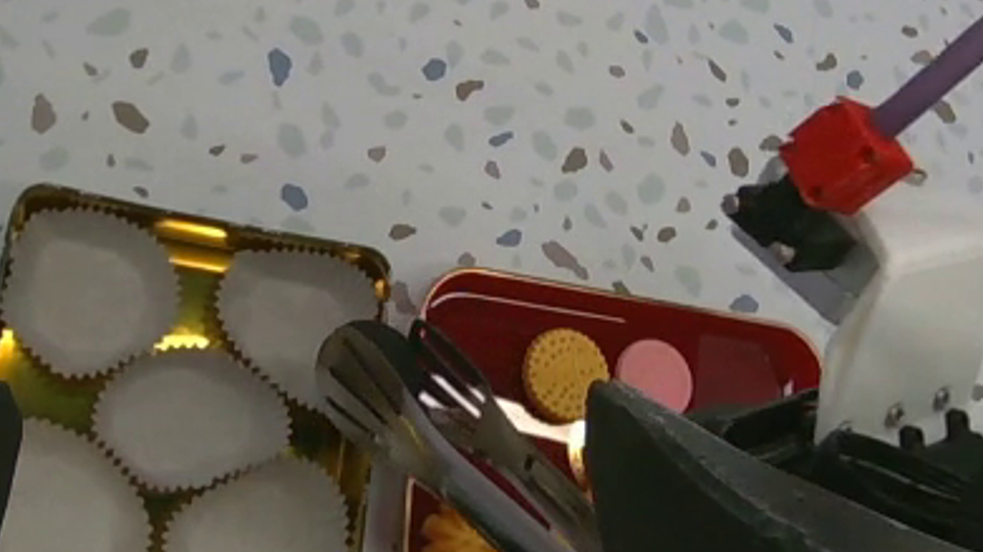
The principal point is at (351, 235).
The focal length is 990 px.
**Question:** Please report the offset of the pink cookie from the fingertips as a signed x, y, z triple in inches along the camera axes x right, y down, z forward.
**Answer:** (6.7, 1.8, 14.9)

